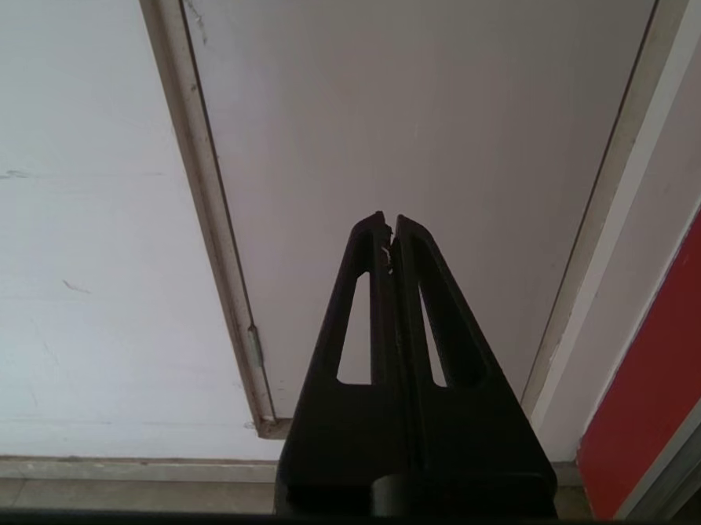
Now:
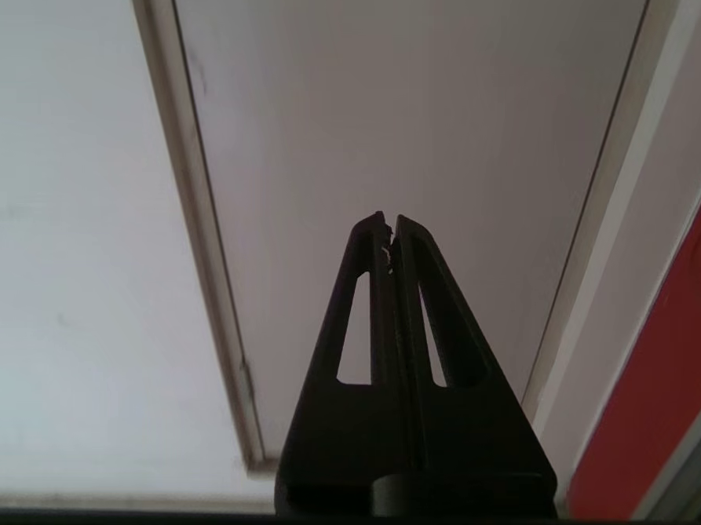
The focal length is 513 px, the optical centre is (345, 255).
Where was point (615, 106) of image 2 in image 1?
[639, 53]
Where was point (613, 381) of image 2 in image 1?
[627, 343]
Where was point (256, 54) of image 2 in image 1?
[257, 1]
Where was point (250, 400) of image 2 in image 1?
[260, 363]
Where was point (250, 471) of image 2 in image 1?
[261, 431]
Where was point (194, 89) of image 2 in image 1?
[193, 40]
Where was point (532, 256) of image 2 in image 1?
[547, 215]
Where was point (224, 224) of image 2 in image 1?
[229, 184]
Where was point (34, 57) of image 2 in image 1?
[24, 8]
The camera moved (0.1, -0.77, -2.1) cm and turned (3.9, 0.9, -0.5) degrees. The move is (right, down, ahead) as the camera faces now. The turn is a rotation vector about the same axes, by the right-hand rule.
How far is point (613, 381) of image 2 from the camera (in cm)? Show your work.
Same point in image 1: (627, 343)
Lens distortion: small
Without the rotation = (627, 343) rotated by (-3.9, -0.9, 0.5) degrees = (620, 381)
Disparity in x = 620 − 613 = 7 px, too small to triangulate
Estimated depth ≈ 96.5 cm
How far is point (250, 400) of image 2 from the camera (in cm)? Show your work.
Same point in image 1: (260, 363)
Lens distortion: small
Without the rotation = (260, 363) rotated by (-3.9, -0.9, 0.5) degrees = (249, 400)
Disparity in x = 249 − 250 = -1 px, too small to triangulate
Estimated depth ≈ 110.3 cm
